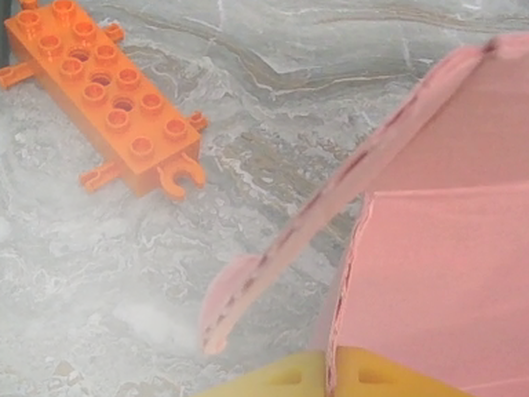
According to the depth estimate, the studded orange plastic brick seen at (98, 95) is 22 centimeters from the camera.
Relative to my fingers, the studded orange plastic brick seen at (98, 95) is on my left.
